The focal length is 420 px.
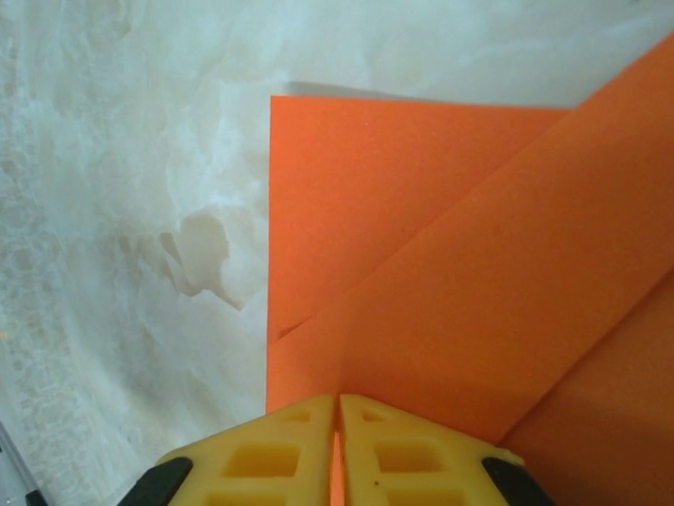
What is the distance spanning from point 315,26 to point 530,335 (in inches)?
2.73

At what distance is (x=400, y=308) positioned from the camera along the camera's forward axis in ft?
0.256

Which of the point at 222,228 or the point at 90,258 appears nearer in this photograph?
the point at 222,228

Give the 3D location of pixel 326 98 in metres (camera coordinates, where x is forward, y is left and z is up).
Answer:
(0.079, 0.002, 0.030)

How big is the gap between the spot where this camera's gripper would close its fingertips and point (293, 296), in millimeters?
29

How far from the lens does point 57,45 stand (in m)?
0.170

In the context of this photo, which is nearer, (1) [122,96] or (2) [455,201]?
(2) [455,201]

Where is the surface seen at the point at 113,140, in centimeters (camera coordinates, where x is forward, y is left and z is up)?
(15.1, 8.2, 4.3)

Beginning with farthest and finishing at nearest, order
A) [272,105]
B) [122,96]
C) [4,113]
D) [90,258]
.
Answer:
[4,113]
[90,258]
[122,96]
[272,105]

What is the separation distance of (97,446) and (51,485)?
18.4cm

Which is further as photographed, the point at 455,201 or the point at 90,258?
the point at 90,258

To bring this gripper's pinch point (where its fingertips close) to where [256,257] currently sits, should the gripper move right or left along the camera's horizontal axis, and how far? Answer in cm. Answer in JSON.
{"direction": "left", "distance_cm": 2.1}

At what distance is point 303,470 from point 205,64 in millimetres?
97

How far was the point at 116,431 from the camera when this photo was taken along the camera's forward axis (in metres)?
0.208

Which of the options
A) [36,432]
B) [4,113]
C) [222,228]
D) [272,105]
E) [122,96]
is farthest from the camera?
[36,432]

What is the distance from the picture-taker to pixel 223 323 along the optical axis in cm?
12.2

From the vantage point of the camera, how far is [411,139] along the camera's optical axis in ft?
0.230

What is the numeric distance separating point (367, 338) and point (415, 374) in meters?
0.012

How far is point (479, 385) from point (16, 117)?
10.85 inches

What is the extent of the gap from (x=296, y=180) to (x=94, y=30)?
0.115m

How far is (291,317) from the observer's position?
0.325 ft

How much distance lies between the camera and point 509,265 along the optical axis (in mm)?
64

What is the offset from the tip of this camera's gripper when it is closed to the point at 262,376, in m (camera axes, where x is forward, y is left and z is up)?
(0.021, 0.021, 0.002)

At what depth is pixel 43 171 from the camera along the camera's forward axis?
0.212m

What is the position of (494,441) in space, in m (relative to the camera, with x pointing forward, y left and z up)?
(0.070, -0.027, -0.031)

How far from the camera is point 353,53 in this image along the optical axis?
7.6 cm

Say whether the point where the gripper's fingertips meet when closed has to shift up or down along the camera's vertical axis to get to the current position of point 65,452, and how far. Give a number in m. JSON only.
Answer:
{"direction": "down", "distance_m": 0.105}
